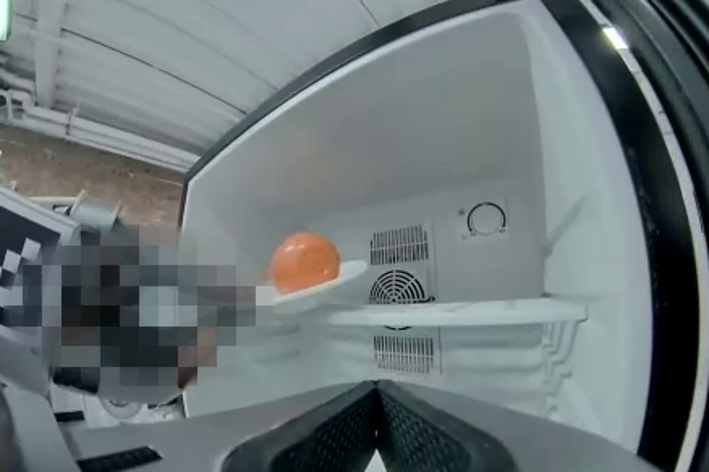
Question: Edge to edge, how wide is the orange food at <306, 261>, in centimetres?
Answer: Best guess: 4.6 centimetres.

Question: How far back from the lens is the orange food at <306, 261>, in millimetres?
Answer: Its depth is about 150 millimetres.

